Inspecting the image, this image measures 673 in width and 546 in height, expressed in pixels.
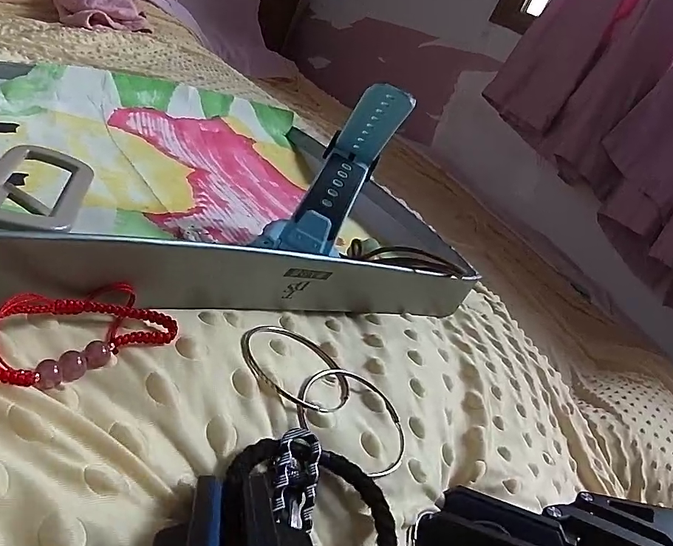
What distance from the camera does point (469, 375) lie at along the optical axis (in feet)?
0.77

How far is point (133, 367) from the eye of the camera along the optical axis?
0.12m

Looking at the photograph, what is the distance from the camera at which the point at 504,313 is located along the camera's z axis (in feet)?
1.19

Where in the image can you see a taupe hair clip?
[15,185]

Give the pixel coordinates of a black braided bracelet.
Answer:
(373, 510)

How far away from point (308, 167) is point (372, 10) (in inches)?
54.01

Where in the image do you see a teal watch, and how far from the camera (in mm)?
(332, 178), 204 mm

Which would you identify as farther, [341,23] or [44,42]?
[341,23]

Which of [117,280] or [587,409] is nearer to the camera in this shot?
[117,280]

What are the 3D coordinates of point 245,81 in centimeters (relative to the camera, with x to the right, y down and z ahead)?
(-15.0, -37.1, 80.4)

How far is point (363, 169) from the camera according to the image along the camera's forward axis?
213 millimetres

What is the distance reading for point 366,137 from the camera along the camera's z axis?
20.4 centimetres

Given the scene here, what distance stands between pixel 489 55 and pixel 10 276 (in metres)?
1.35

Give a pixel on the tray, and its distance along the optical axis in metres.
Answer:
(188, 277), 0.143 metres

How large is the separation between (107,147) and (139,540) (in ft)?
0.80

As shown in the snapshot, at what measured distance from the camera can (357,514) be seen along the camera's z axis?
12.5 cm

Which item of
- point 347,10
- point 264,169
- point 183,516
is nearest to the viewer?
point 183,516

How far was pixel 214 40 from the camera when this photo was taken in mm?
1335

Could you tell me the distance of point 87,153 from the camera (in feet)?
0.77

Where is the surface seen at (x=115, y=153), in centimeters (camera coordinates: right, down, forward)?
(-13.0, -8.1, 25.3)

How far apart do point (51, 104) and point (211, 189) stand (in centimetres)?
13.9
